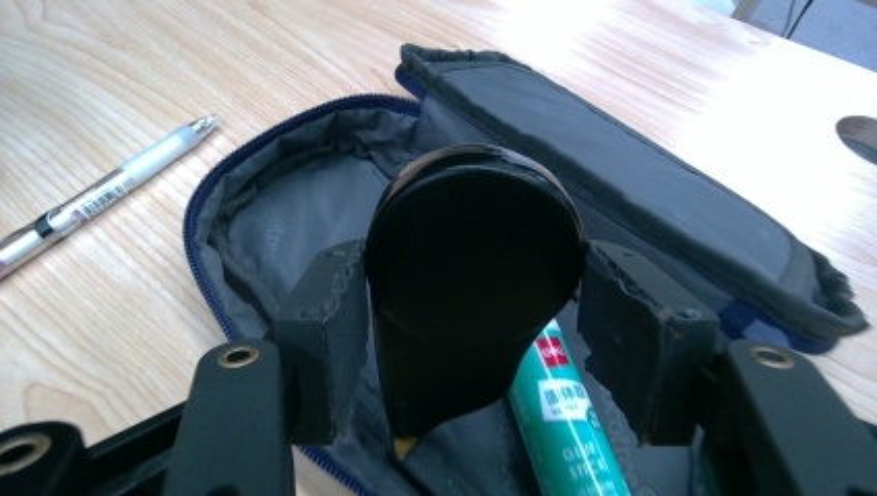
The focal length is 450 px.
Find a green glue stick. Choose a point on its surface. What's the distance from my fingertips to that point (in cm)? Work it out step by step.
Where the fingertips would meet: at (473, 273), depth ≈ 11.2 cm
Green glue stick: at (563, 424), depth ≈ 13.6 cm
Forward = object depth - fingertip depth = 13.6 - 11.2 = 2.4 cm
Right of the fingertips ≈ 2.9 cm
Down from the fingertips ≈ 4.7 cm
Total distance = sqrt(forward^2 + right^2 + down^2) = sqrt(2.4^2 + 2.9^2 + 4.7^2) = 6.0 cm
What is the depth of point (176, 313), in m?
0.182
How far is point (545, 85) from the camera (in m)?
0.250
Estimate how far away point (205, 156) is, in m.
0.232
